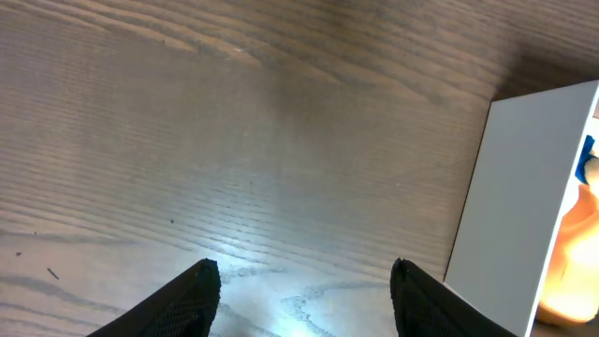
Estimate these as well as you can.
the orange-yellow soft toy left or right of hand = right
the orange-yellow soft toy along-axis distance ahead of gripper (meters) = 0.13
